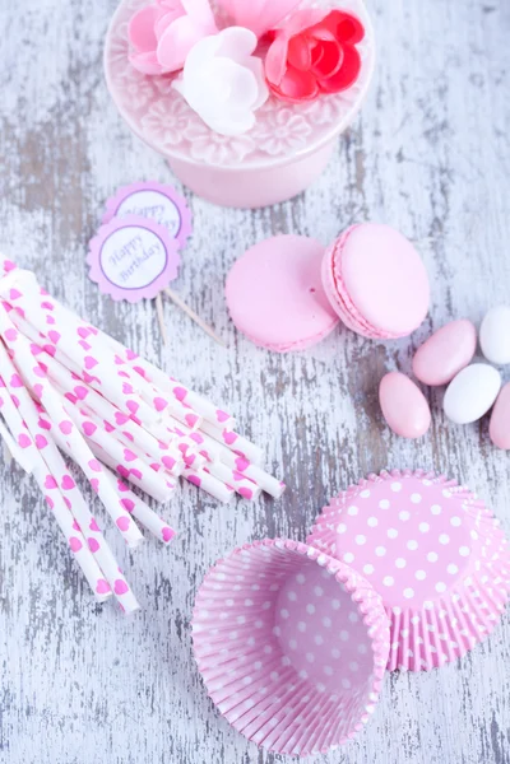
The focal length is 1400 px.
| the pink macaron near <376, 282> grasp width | 0.043 m |
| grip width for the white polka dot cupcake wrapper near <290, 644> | 0.073 m |
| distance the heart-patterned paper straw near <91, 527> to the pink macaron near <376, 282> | 0.132 m |
